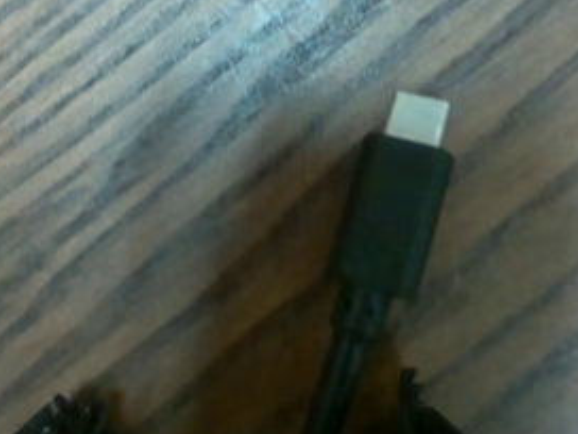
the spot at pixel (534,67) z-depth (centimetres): 9.6
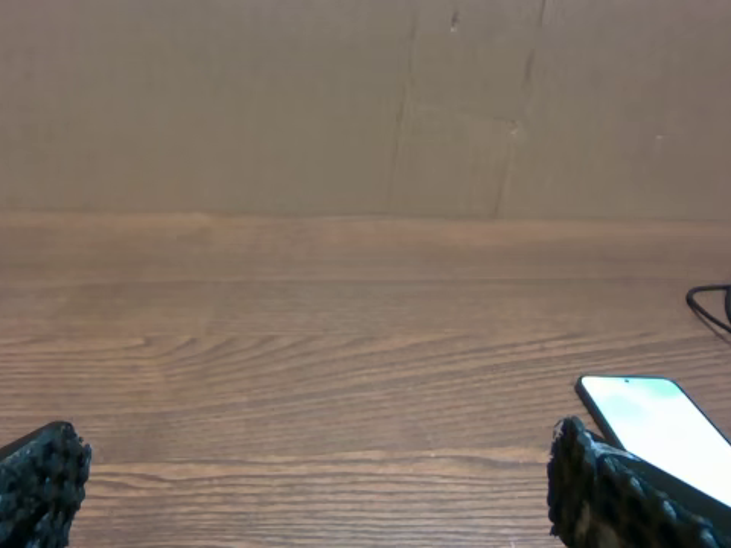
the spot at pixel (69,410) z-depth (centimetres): 30.9
